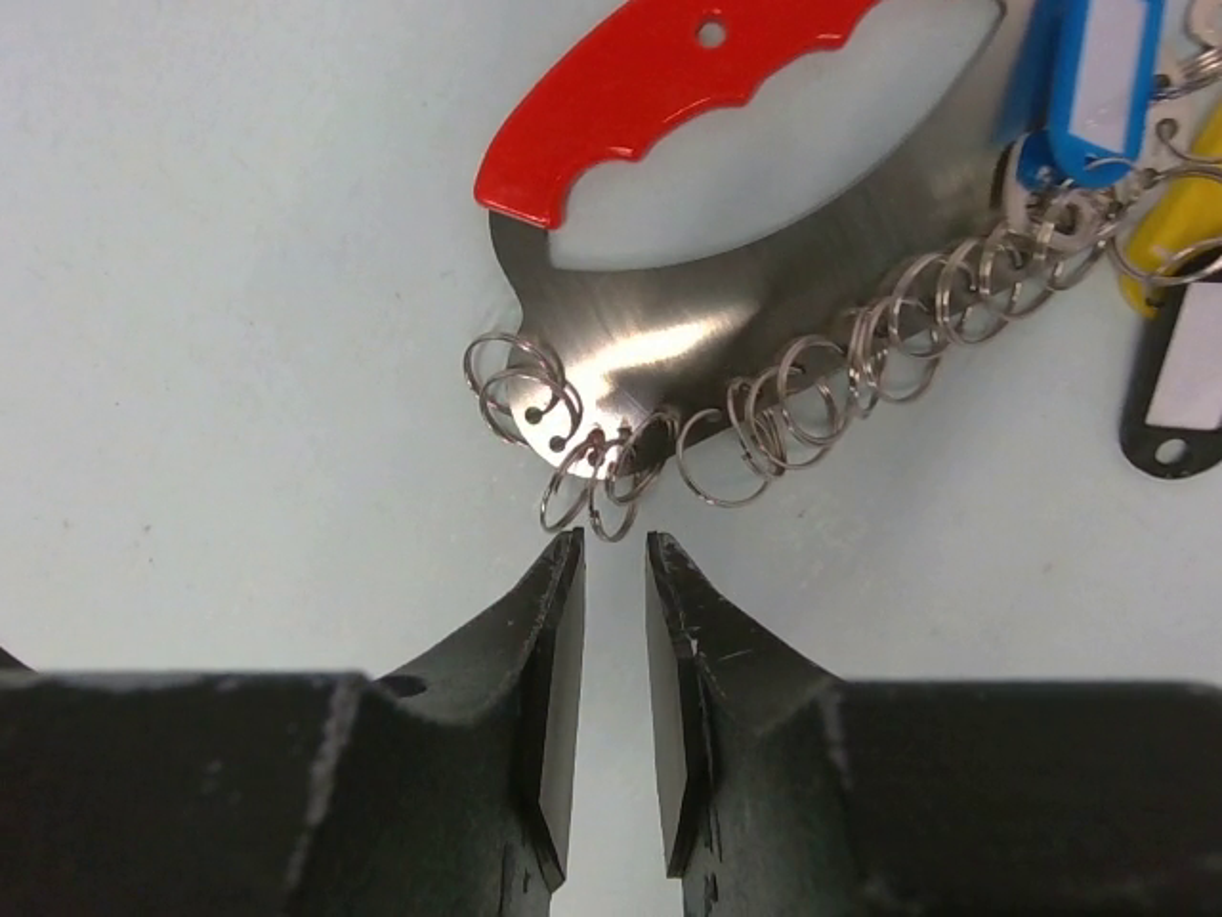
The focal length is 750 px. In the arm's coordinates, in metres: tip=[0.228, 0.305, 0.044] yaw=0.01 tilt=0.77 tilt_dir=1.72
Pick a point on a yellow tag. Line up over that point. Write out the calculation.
Yellow tag: pixel (1186, 218)
Spot straight below the gripper: (631, 518)
Error right in the picture ≈ 0.116 m
Error up in the picture ≈ 0.065 m
Picture right, in the arm's axes = (cos(yaw), sin(yaw)) = (cos(0.01), sin(0.01)) = (1.000, 0.010)
Picture up, in the arm's axes = (-sin(yaw), cos(yaw)) = (-0.010, 1.000)
Move = error right · picture right + error up · picture up = 0.116 · (1.000, 0.010) + 0.065 · (-0.010, 1.000) = (0.115, 0.066) m
Target = tip + move = (0.228, 0.305) + (0.115, 0.066) = (0.343, 0.371) m
Distance to move = √(0.115² + 0.066²) = 0.133 m
Lined up before the move (within 0.02 m)? 0.133 ≥ 0.02, so no
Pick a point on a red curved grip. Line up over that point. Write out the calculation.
Red curved grip: pixel (642, 75)
Spot straight below the gripper: (631, 518)
Error right in the picture ≈ 0.004 m
Error up in the picture ≈ 0.097 m
Picture right, in the arm's axes = (cos(yaw), sin(yaw)) = (cos(0.01), sin(0.01)) = (1.000, 0.010)
Picture up, in the arm's axes = (-sin(yaw), cos(yaw)) = (-0.010, 1.000)
Move = error right · picture right + error up · picture up = 0.004 · (1.000, 0.010) + 0.097 · (-0.010, 1.000) = (0.003, 0.097) m
Target = tip + move = (0.228, 0.305) + (0.003, 0.097) = (0.231, 0.402) m
Distance to move = √(0.003² + 0.097²) = 0.097 m
Lined up before the move (within 0.02 m)? 0.097 ≥ 0.02, so no
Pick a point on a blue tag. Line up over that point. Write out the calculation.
Blue tag: pixel (1110, 37)
Spot straight below the gripper: (631, 518)
Error right in the picture ≈ 0.098 m
Error up in the picture ≈ 0.100 m
Picture right, in the arm's axes = (cos(yaw), sin(yaw)) = (cos(0.01), sin(0.01)) = (1.000, 0.010)
Picture up, in the arm's axes = (-sin(yaw), cos(yaw)) = (-0.010, 1.000)
Move = error right · picture right + error up · picture up = 0.098 · (1.000, 0.010) + 0.100 · (-0.010, 1.000) = (0.097, 0.101) m
Target = tip + move = (0.228, 0.305) + (0.097, 0.101) = (0.325, 0.406) m
Distance to move = √(0.097² + 0.101²) = 0.140 m
Lined up before the move (within 0.02 m)? 0.140 ≥ 0.02, so no
